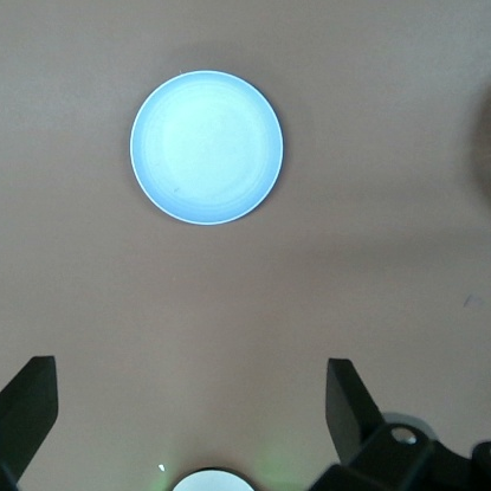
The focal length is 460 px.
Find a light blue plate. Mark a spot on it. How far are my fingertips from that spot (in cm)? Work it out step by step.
Where the fingertips would meet: at (191, 385), depth ≈ 16.4 cm
Light blue plate: at (208, 147), depth ≈ 61.4 cm
Forward = object depth − fingertip depth = 61.4 − 16.4 = 45.0 cm
Right of the fingertips ≈ -0.5 cm
Down from the fingertips ≈ -14.9 cm
Distance = √(forward² + right² + down²) = √(45.0² + (-0.5)² + (-14.9)²) = 47.4 cm
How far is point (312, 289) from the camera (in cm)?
64.5
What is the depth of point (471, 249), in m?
0.626
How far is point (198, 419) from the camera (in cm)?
68.6
